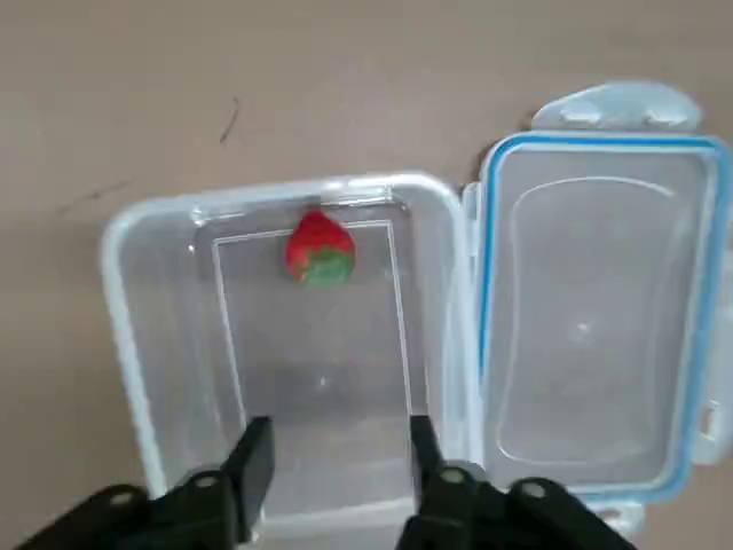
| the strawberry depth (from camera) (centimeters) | 19 |
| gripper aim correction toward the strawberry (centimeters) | 1 left, then 6 up |
